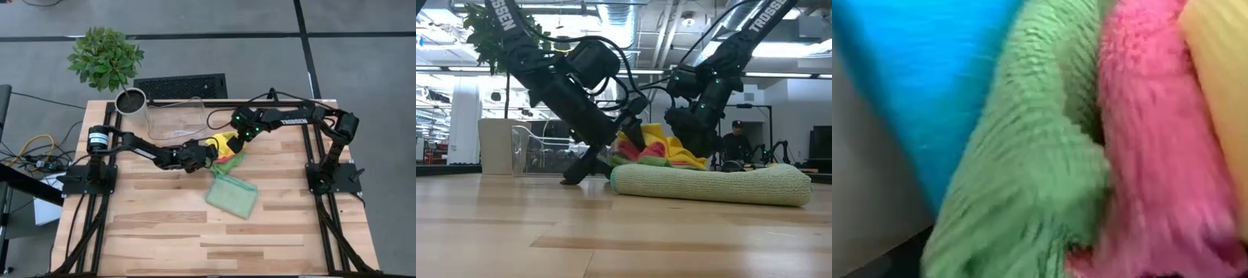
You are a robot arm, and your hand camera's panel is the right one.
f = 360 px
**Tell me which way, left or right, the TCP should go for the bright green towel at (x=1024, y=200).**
Left

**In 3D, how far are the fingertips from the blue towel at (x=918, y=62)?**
0.062 metres

